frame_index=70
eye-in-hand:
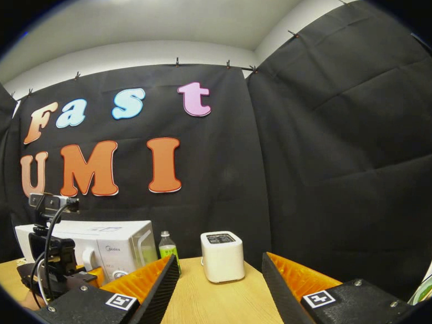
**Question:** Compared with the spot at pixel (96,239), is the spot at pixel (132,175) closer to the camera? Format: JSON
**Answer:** {"estimate": false}

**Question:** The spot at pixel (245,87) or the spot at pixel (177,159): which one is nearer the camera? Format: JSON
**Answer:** {"estimate": "spot at pixel (177,159)"}

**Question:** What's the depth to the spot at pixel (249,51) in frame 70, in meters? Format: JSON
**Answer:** {"estimate_m": 2.381}

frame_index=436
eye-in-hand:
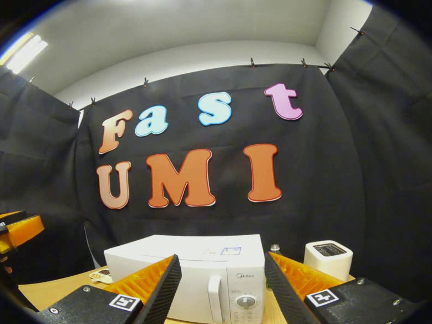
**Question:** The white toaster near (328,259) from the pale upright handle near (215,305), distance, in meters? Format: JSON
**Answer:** {"estimate_m": 0.362}

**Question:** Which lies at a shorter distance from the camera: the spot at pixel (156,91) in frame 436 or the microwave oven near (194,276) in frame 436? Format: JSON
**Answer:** {"estimate": "microwave oven near (194,276) in frame 436"}

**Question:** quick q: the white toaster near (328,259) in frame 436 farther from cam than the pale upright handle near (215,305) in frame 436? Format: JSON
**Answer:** {"estimate": true}

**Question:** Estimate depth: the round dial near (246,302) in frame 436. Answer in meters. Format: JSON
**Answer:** {"estimate_m": 0.257}

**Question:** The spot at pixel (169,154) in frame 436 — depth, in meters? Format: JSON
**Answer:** {"estimate_m": 0.970}

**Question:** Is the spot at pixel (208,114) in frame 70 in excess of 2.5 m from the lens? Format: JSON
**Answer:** {"estimate": false}

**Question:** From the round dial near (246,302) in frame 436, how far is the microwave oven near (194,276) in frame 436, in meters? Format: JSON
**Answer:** {"estimate_m": 0.133}

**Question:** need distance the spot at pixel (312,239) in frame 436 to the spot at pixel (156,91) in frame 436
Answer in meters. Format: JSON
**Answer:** {"estimate_m": 1.410}

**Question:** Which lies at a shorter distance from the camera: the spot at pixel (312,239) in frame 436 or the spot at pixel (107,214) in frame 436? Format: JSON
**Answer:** {"estimate": "spot at pixel (312,239) in frame 436"}

